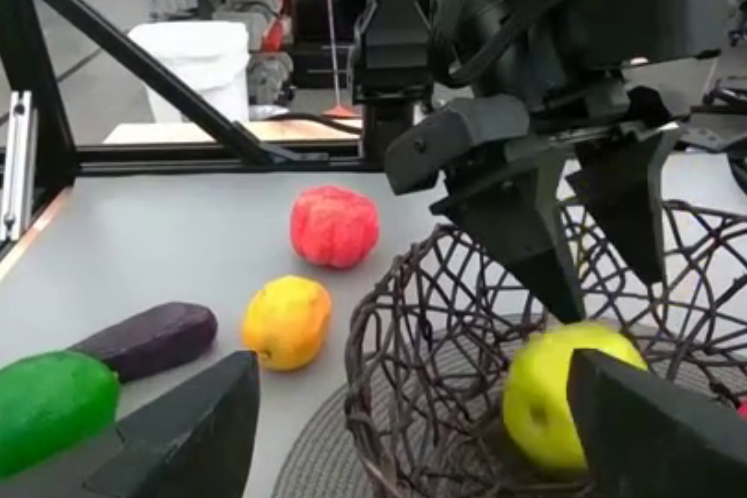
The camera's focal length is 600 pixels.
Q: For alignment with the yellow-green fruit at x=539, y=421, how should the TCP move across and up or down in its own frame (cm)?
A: Right: 8.0 cm / down: 11.6 cm
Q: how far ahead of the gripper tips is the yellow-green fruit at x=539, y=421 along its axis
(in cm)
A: 15.1 cm
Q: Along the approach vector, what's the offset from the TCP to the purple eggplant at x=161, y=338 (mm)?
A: 254 mm
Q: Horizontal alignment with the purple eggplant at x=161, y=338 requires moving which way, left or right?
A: Left
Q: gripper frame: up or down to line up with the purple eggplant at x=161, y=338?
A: Down
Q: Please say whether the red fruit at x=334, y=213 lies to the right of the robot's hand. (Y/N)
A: N
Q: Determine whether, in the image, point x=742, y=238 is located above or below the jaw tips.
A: Above
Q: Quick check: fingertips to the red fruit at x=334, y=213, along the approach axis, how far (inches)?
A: 14.4 in
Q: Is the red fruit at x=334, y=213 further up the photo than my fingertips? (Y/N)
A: Y
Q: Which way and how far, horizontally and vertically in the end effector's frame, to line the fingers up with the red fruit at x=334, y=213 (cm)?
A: Left: 2.7 cm / down: 7.0 cm
